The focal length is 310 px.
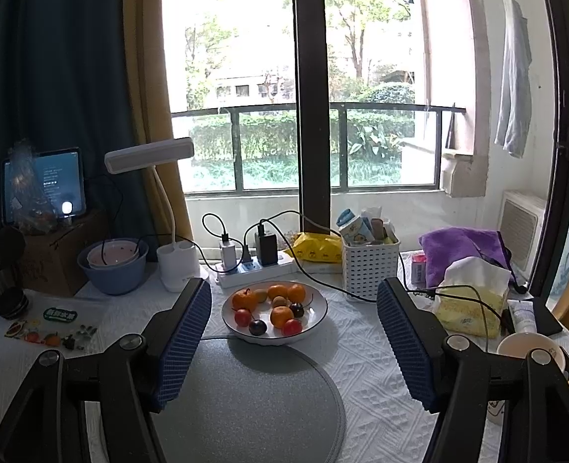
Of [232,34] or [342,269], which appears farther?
[232,34]

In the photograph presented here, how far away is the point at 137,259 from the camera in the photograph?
22.26 inches

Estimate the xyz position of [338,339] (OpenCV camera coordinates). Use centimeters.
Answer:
(8.4, 17.3, 45.9)

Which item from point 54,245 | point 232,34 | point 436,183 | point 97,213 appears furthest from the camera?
point 436,183

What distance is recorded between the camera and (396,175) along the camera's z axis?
2.150 meters

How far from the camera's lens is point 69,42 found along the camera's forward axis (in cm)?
49.5

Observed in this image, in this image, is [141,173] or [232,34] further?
[232,34]

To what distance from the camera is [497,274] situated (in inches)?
15.06

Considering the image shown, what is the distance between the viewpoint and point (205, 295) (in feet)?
0.392

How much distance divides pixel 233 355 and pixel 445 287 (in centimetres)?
35.5

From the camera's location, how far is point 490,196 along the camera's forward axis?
197.7 cm

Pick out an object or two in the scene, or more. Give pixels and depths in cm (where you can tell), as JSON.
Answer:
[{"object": "purple cloth", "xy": [464, 251]}, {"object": "yellow tissue pack", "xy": [465, 318], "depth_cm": 41.2}, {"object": "round grey mat", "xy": [244, 427], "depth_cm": 31.0}, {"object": "fruits", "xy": [282, 317], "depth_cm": 47.2}, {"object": "white plate", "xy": [315, 315], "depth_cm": 49.3}, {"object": "blue bowl", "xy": [115, 271], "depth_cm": 53.0}]

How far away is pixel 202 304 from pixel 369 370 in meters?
0.352

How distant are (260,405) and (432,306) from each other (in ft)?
1.092

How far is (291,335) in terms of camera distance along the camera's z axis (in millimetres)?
428

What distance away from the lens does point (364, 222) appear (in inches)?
21.12

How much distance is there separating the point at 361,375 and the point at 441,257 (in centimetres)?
30.1

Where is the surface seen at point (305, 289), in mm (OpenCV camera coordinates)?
(38, 108, 558)
